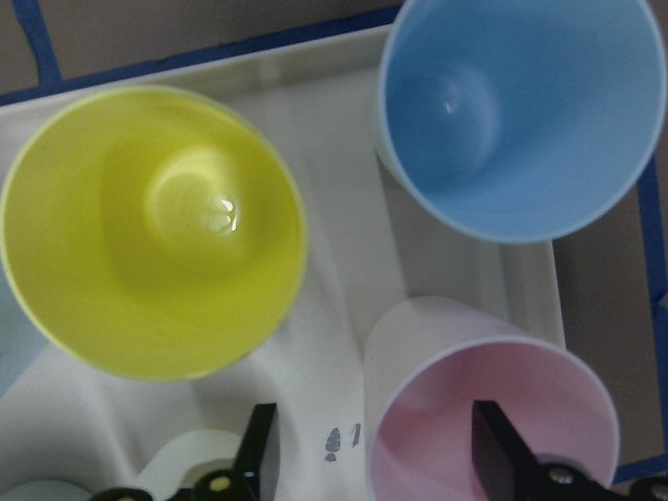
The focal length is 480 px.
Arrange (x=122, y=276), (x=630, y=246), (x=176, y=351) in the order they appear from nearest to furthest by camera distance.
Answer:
(x=176, y=351)
(x=122, y=276)
(x=630, y=246)

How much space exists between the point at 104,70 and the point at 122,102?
86 millimetres

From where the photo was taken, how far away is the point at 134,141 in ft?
0.510

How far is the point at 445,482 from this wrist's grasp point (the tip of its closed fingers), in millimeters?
45

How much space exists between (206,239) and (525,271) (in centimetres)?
14.1

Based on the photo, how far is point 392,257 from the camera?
0.212 m

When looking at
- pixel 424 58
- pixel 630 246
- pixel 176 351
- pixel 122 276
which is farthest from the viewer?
pixel 630 246

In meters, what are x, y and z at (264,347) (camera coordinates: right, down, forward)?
(-0.032, 0.042, 0.216)

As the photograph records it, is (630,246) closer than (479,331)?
No

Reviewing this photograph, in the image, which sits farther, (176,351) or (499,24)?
(499,24)

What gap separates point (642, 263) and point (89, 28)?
10.27 inches

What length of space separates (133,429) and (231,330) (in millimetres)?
109

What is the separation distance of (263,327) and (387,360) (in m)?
0.052

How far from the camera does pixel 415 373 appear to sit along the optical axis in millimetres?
137

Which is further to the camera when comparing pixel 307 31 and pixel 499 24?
pixel 307 31

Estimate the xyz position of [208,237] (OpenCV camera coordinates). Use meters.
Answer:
(-0.053, -0.006, 0.198)

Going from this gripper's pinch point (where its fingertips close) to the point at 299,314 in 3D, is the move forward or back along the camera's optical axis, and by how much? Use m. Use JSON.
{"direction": "forward", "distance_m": 0.054}

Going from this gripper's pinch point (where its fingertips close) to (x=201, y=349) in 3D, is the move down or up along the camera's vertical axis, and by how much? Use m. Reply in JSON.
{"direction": "up", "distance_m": 0.030}

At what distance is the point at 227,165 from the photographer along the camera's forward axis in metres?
0.190

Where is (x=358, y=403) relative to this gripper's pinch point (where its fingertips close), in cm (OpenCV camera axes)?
(-0.2, 1.3, 6.4)

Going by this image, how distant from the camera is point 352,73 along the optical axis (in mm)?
195

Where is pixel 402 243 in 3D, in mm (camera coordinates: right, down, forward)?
(29, -4, 211)

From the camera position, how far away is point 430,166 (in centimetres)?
20.2

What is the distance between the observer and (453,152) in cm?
20.2

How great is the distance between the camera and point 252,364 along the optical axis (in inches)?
8.53

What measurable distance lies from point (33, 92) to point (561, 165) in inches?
7.79

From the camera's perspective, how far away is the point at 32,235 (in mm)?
126
